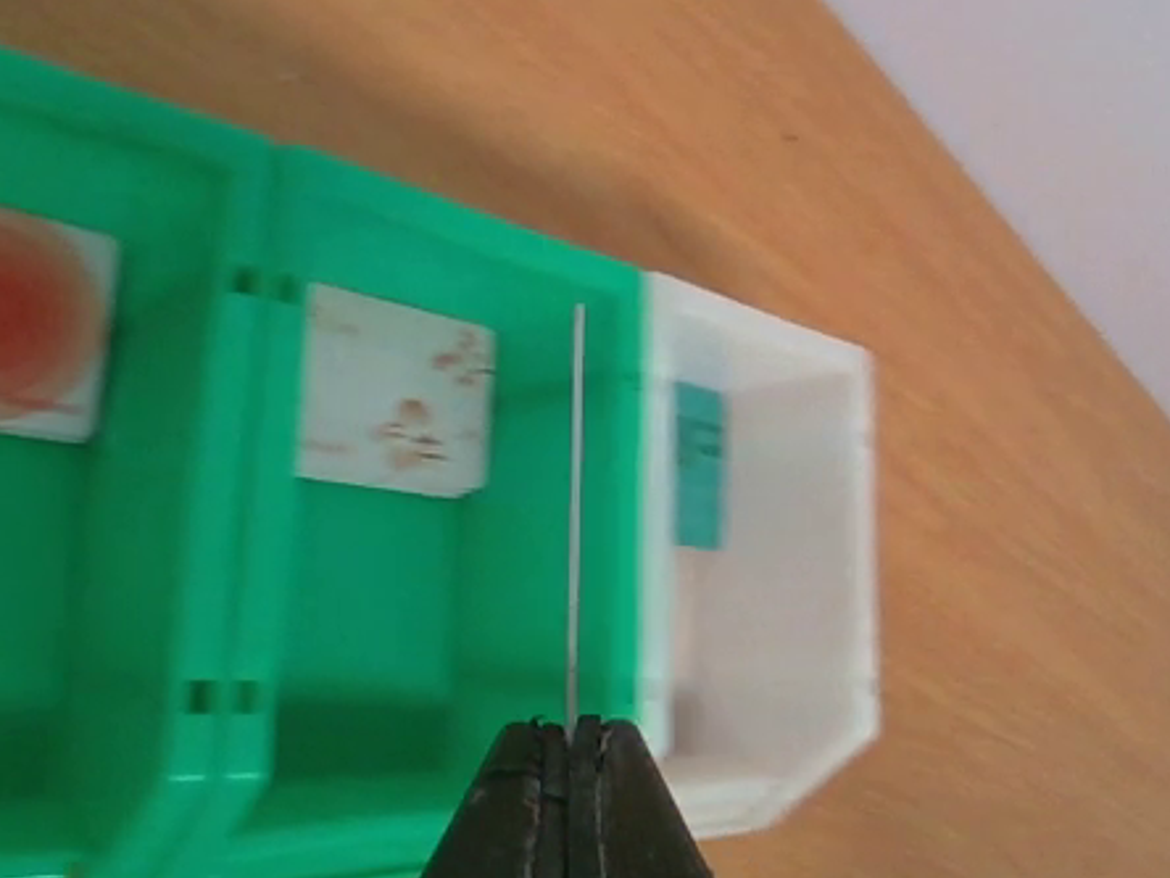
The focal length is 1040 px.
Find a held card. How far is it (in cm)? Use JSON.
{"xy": [573, 497], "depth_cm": 30.0}
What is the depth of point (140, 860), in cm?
21.7
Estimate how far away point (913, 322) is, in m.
0.572
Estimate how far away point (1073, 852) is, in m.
0.617
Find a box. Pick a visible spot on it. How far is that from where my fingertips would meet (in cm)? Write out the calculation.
Where the fingertips would meet: pixel (567, 777), depth ≈ 9.5 cm
Box: pixel (783, 660), depth ≈ 38.6 cm
Forward = object depth − fingertip depth = 38.6 − 9.5 = 29.1 cm
Right of the fingertips ≈ 8.3 cm
Down from the fingertips ≈ 5.9 cm
Total distance = √(forward² + right² + down²) = √(29.1² + 8.3² + 5.9²) = 30.8 cm
